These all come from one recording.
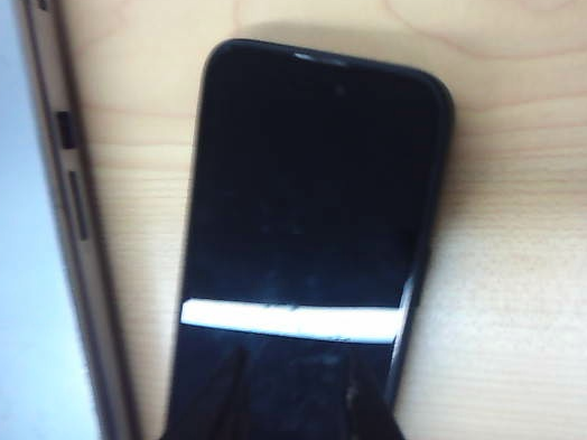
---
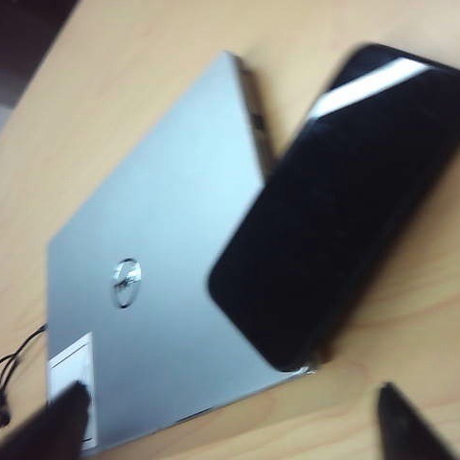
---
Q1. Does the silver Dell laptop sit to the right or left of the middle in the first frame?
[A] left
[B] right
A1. [A]

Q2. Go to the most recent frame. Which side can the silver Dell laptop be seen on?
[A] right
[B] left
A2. [B]

